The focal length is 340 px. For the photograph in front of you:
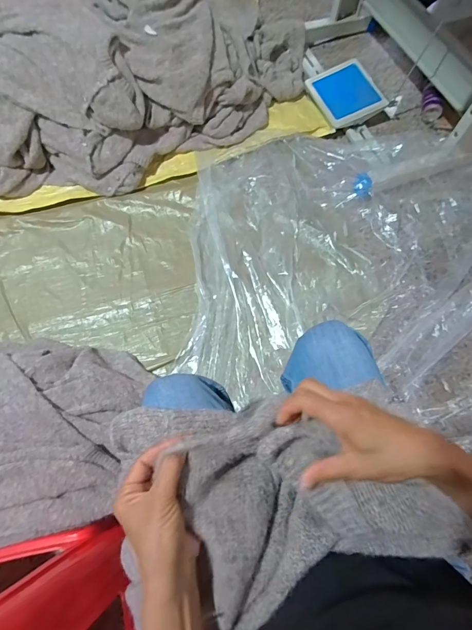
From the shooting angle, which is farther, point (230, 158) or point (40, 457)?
point (230, 158)

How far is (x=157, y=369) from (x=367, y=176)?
0.808m

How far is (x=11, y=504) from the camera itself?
0.669m

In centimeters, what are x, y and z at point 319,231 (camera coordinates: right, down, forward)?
(24.5, -24.5, 99.6)

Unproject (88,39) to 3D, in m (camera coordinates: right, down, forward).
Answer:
(-0.408, -0.758, 0.937)

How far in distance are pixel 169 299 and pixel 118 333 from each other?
16.9cm

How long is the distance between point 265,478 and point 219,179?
912 millimetres

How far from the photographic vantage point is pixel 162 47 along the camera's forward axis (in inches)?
37.74

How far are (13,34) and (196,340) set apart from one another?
975 mm

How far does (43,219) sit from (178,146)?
0.479 metres

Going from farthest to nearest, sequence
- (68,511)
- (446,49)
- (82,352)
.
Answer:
(446,49), (82,352), (68,511)

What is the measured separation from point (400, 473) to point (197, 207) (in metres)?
0.925

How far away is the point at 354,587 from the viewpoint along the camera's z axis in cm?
32.9

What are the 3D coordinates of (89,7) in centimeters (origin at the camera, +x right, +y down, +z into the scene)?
(-42.3, -88.8, 98.3)

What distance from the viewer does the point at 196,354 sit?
891 mm

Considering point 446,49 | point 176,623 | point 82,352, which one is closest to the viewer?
point 176,623

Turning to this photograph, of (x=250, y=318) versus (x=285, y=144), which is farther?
(x=285, y=144)

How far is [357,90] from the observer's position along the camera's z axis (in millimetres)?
1126

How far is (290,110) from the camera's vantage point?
1.153 metres

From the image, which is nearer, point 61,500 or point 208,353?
point 61,500

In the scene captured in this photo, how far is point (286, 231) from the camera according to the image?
3.316ft

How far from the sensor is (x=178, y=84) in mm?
980

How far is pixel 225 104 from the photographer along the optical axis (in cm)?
107.2
